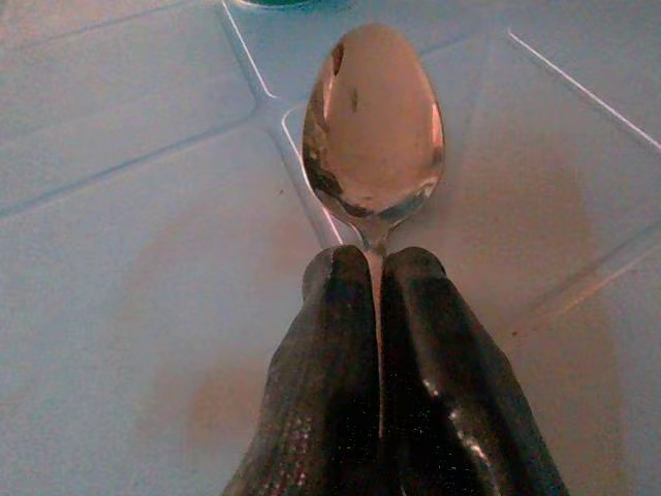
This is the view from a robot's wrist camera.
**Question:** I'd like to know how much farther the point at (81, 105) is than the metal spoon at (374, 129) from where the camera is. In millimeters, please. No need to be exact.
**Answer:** 35 millimeters.

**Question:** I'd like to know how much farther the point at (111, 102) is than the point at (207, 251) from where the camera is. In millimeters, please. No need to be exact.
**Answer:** 44 millimeters.

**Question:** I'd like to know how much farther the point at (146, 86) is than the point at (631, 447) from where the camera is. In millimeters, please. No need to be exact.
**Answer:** 78 millimeters.

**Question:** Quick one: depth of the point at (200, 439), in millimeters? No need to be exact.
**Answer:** 85 millimeters.

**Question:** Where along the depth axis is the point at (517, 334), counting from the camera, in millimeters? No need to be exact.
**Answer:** 96 millimeters.

